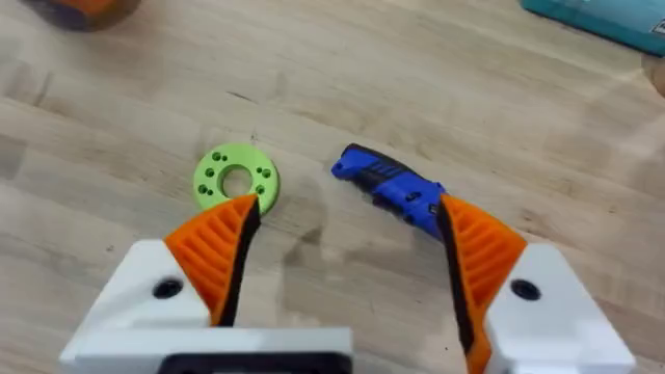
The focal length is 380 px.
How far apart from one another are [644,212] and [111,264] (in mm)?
619

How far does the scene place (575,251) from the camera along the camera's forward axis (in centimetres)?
44.3

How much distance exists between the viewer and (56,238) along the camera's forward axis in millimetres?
412

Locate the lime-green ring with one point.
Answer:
(236, 179)

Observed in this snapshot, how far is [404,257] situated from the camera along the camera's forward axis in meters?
0.430

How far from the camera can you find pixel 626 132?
477 mm

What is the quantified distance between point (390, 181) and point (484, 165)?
0.133 metres

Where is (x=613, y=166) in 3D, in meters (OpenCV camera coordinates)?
(0.340, -0.018, 0.467)

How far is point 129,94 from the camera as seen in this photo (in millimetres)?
450

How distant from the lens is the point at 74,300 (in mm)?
401

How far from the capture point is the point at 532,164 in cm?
46.1

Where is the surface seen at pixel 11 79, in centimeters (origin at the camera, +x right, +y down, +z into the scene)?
(-38.1, -12.0, 44.5)

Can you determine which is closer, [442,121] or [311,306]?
[311,306]

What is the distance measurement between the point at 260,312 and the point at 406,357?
0.165 metres

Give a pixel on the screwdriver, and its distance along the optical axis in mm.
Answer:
(400, 192), 403 mm

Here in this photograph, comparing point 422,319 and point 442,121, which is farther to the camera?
point 442,121

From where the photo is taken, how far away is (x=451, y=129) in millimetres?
464
